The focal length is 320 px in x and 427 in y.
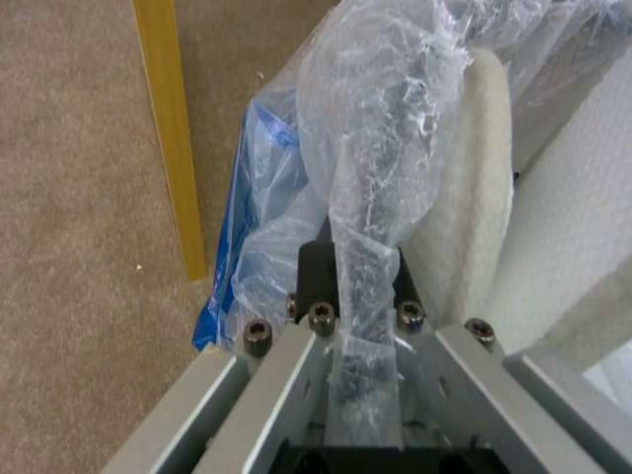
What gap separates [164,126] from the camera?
25.6 centimetres

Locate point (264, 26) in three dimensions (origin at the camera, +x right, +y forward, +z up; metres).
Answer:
(-0.108, 0.680, 0.340)

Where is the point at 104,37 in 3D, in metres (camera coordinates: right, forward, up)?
(-0.382, 0.573, 0.273)

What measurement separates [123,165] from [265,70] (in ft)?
0.949

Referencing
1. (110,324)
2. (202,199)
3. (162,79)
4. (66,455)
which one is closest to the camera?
(162,79)

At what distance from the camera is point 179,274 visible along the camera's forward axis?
41.3 cm

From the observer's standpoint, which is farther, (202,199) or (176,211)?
(202,199)

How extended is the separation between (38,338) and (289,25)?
0.609m

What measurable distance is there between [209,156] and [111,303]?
0.700ft

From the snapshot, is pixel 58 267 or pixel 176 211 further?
pixel 58 267

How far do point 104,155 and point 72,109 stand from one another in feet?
0.303

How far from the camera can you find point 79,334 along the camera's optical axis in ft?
1.183

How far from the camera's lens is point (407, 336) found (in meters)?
0.097

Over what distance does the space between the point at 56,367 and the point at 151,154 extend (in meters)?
0.248

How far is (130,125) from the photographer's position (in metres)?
0.500

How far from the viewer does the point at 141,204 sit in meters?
0.446

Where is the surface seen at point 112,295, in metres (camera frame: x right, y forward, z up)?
(-0.246, 0.385, -0.051)

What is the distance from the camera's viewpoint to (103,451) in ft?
1.049

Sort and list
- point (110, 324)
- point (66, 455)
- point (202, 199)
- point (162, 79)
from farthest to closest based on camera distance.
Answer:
1. point (202, 199)
2. point (110, 324)
3. point (66, 455)
4. point (162, 79)

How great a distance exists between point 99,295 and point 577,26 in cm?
46.2

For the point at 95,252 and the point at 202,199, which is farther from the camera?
the point at 202,199

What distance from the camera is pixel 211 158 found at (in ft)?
1.654

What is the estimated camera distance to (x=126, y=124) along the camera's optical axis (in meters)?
0.499
